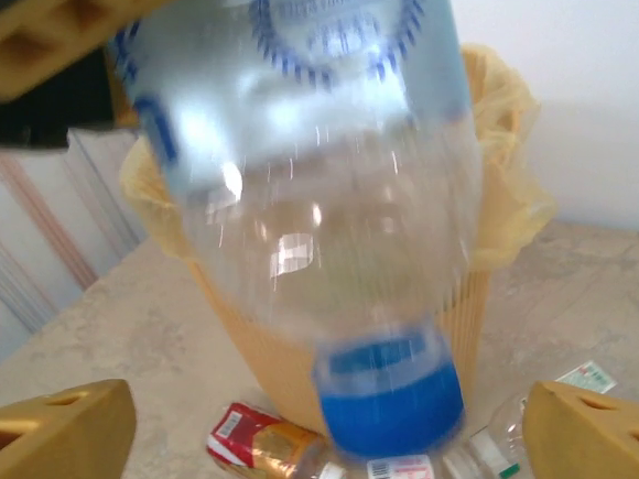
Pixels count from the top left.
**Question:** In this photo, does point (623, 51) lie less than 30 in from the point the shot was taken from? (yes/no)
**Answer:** yes

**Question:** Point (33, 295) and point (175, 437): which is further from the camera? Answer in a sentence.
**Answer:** I'd go with point (33, 295).

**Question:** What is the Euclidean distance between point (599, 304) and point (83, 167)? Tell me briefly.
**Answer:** Estimated: 31.5 in.

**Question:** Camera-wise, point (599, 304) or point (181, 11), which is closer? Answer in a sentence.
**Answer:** Point (181, 11) is nearer the lens.

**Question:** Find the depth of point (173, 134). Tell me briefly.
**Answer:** Approximately 3.0 in.

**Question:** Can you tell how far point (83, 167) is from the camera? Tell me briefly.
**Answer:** 29.5 in from the camera.

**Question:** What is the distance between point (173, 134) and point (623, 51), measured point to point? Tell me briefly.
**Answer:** approx 22.4 in

